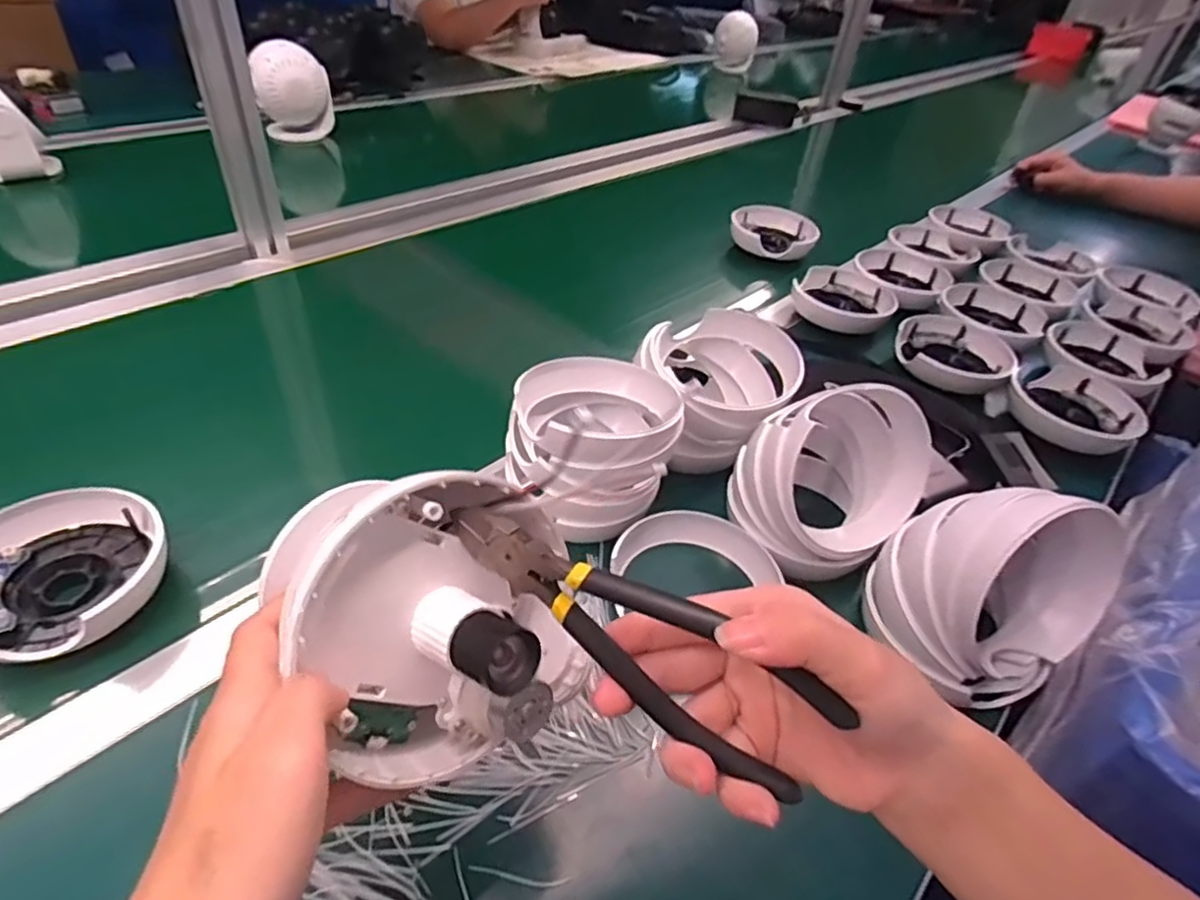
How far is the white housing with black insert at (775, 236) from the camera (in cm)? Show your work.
Edges: (730, 219), (819, 239)
Physical span parallel to the image plane: about 12.3 cm
Span in the image = sqrt((819 - 730)^2 + (239 - 219)^2) = 91 px
Focal length: about 660 px
Distance from the camera = focal length * physical span / span in the image = 660 * 12.3 / 91 = 89.2 cm
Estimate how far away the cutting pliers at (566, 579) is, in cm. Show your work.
Edges: (454, 514), (860, 723)
Physical span parallel to the image plane: about 16.2 cm
Span in the image = sqrt((860 - 454)^2 + (723 - 514)^2) = 457 px
Distance from the camera = focal length * physical span / span in the image = 660 * 16.2 / 457 = 23.4 cm
